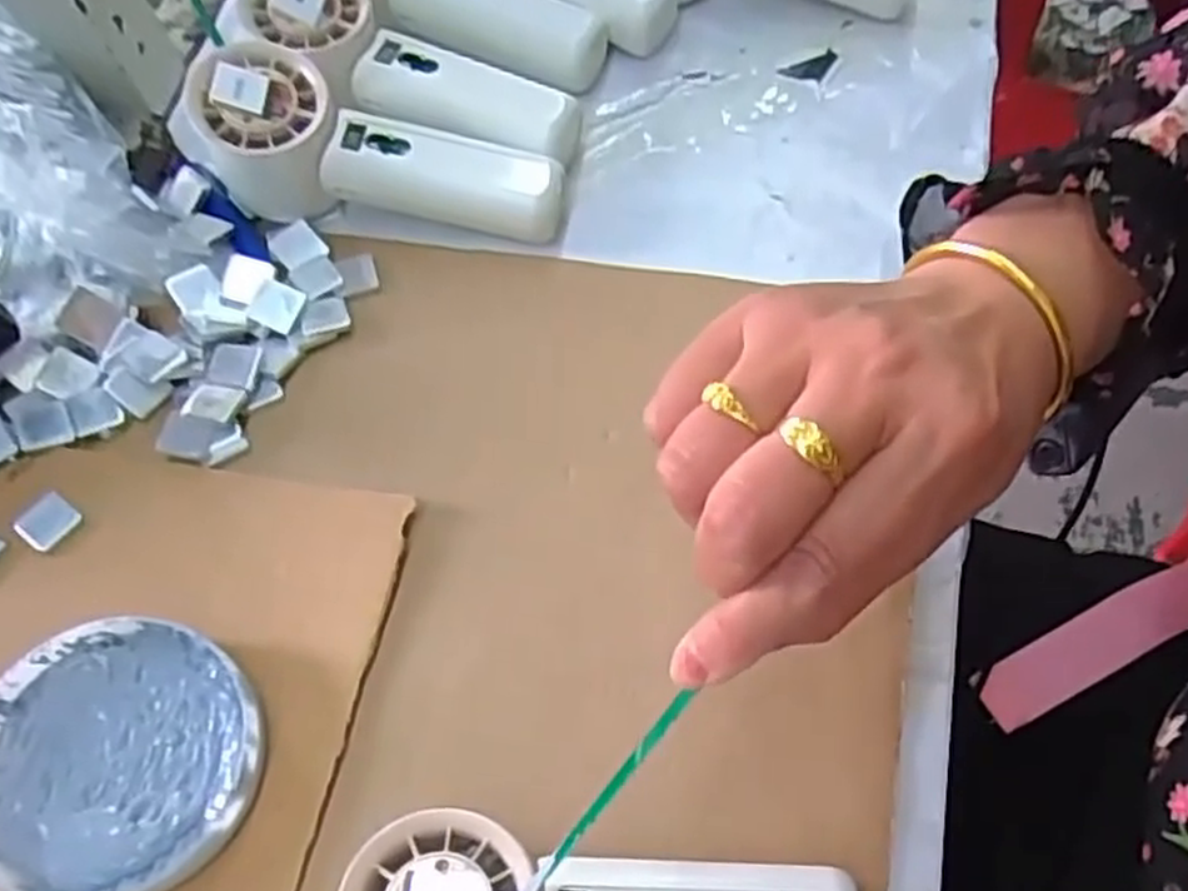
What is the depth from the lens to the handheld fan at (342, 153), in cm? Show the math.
Opposite edges: (183, 89), (553, 243)
Real span across the view ≈ 18.0 cm
Apparent span = √((553 − 183)² + (243 − 89)²) = 401 px
Focal length ≈ 960 px
Depth = focal length × real span ÷ apparent span = 960 × 18.0 ÷ 401 = 43.1 cm
